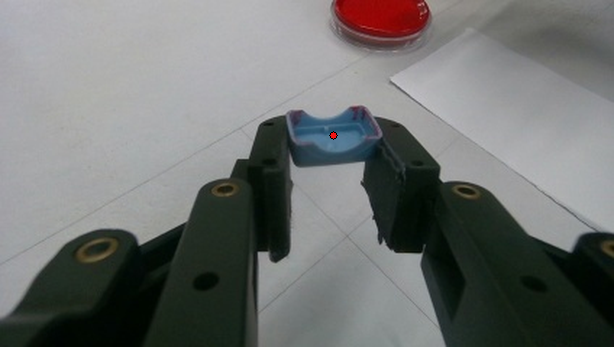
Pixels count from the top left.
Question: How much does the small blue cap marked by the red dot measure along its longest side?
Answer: Around 30 millimetres long.

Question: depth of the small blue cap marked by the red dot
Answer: Looks like 111 millimetres.

